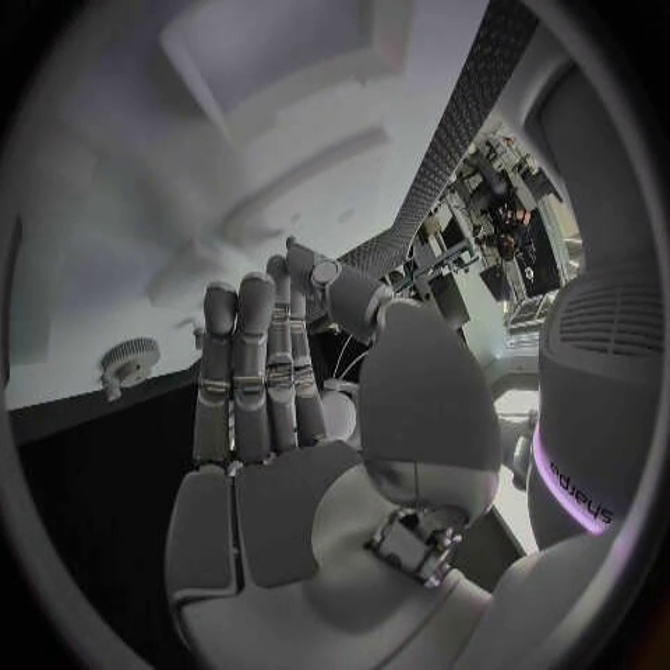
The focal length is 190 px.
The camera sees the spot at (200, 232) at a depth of 0.08 m.
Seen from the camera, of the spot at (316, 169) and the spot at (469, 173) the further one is the spot at (469, 173).
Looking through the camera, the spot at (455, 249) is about 0.97 m away.
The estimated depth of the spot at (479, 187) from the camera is 1.37 m.
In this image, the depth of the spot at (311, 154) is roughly 0.08 m.
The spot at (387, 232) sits 0.27 m from the camera.
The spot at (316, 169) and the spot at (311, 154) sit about 0.01 m from each other.
